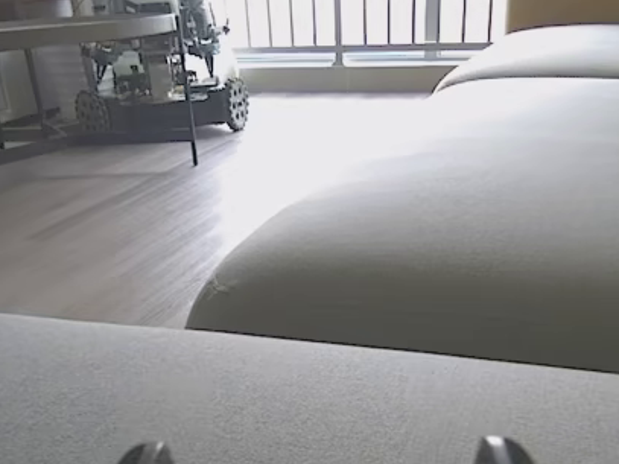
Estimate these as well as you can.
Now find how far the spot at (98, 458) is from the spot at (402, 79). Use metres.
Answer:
About 3.50 metres
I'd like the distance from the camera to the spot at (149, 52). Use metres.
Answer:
About 3.09 metres
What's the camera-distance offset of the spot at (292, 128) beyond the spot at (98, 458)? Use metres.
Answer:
About 2.72 metres
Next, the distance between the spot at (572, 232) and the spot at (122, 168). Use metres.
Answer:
About 2.11 metres
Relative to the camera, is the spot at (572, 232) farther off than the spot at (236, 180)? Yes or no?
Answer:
No
